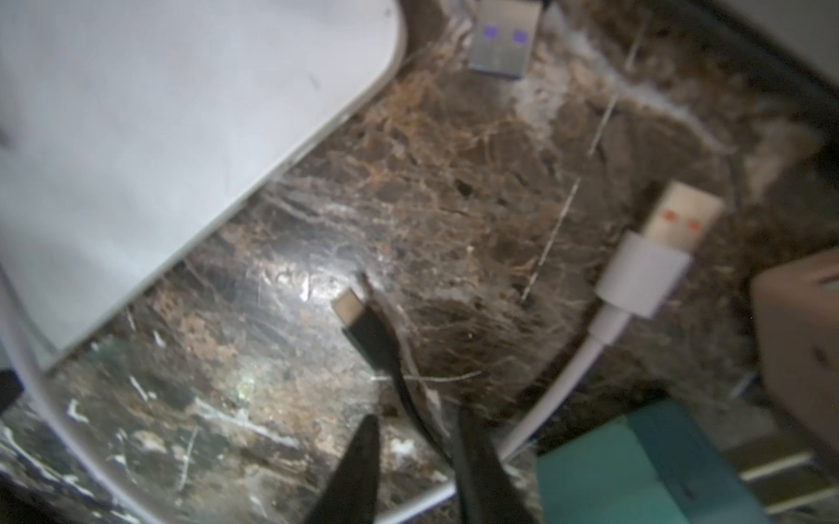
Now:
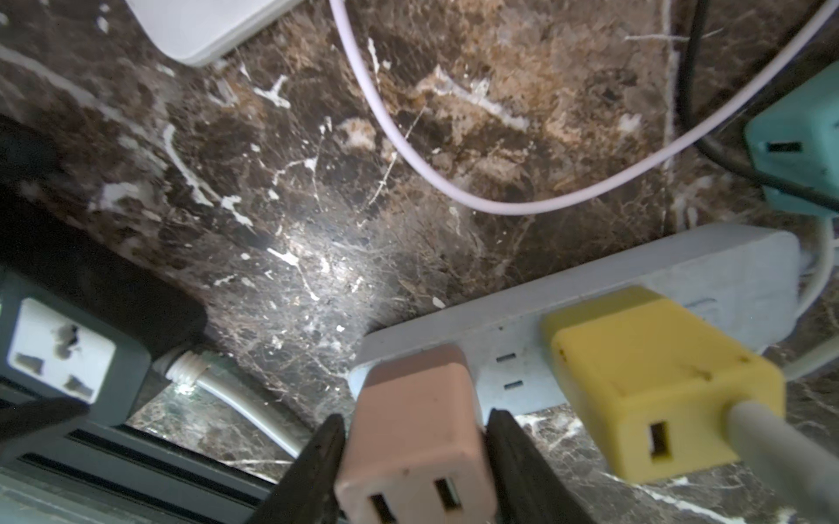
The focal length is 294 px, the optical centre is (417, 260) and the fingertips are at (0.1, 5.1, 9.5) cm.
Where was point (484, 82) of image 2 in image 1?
[243, 410]
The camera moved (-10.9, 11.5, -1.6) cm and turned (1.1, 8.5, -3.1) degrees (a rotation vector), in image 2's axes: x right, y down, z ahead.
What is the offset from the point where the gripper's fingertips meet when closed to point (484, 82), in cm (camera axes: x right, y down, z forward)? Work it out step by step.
Match in image 1: (243, 410)
Lens distortion: small
Corrected for the turn = (243, 410) rotated by (-1.1, -8.5, 3.1) degrees = (166, 422)
Disparity in y = 422 - 82 = 340 px
Pixels from centre = 422 - 260 = 162 px
Depth = (focal length × move down - pixels from centre × move ahead) / disparity = (294 × 11.5 - 162 × (-1.6)) / 340 = (3381 - (-259.2)) / 340 = 3640.2 / 340 = 10.7 cm
Right of the camera ≈ 2.4 cm
Down from the camera ≈ -6.0 cm
From the fingertips = (right, down, depth) - fingertips = (2.4, -6.0, 10.7) - (0.1, 5.1, 9.5) = (2.3, -11.1, 1.2) cm
Between the fingers? no
